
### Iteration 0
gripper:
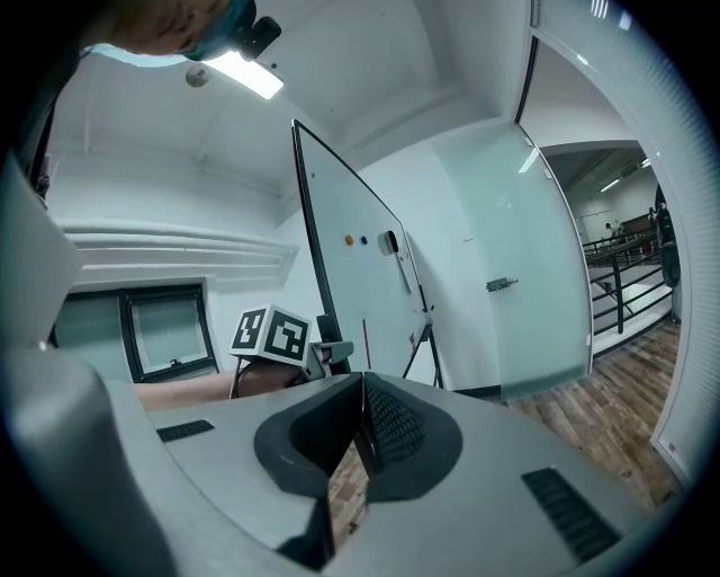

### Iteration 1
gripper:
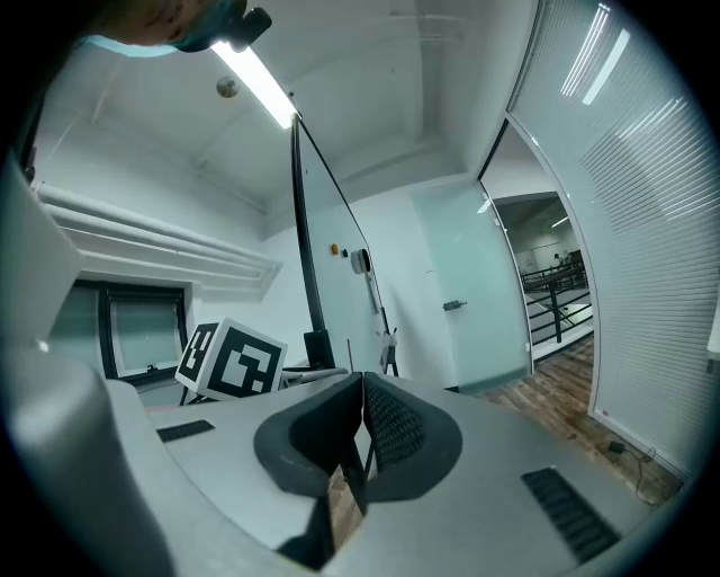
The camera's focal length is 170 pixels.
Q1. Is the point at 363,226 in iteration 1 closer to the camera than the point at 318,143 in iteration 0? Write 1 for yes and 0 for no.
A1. 0

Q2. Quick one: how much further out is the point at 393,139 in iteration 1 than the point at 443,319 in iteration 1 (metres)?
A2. around 0.37 m

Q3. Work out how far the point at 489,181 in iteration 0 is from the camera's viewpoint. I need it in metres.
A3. around 1.05 m

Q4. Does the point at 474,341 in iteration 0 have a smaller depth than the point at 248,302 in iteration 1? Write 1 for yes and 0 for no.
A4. 1

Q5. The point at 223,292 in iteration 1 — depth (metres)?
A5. around 1.74 m

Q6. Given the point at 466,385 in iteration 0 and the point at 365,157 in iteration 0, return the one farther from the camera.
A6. the point at 365,157 in iteration 0

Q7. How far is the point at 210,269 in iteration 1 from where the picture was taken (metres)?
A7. around 1.59 m

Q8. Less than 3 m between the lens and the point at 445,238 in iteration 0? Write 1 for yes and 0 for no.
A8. 1

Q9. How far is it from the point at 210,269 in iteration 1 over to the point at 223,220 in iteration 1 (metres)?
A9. around 0.72 m

